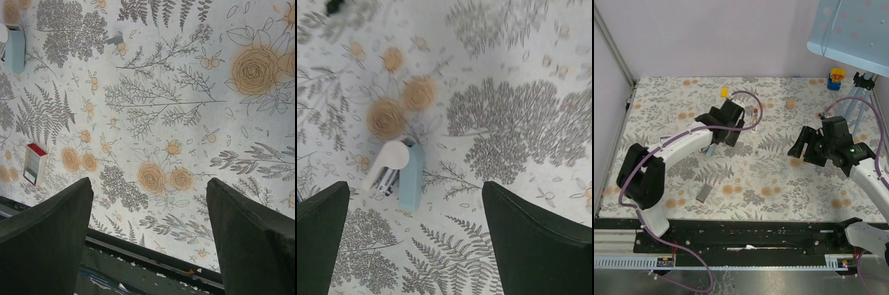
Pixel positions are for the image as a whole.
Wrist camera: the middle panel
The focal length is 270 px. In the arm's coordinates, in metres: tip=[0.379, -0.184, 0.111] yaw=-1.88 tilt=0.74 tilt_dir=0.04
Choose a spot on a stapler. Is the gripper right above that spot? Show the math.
Stapler: at (411, 178)
Where the gripper would land: (450, 151)
Error right in the image ≈ -0.031 m
Error up in the image ≈ -0.022 m
Image right, in the arm's axes = (cos(yaw), sin(yaw)) = (cos(-1.88), sin(-1.88)) = (-0.304, -0.953)
Image up, in the arm's axes = (-sin(yaw), cos(yaw)) = (0.953, -0.304)
Move = error right × image right + error up × image up = -0.031 × (-0.304, -0.953) + (-0.022) × (0.953, -0.304) = (-0.012, 0.036) m
Goal = tip + move = (0.379, -0.184) + (-0.012, 0.036) = (0.367, -0.148) m
Length of the move = √((-0.012)² + 0.036²) = 0.038 m
Lined up (within 0.02 m)? 0.038 ≥ 0.02, so no
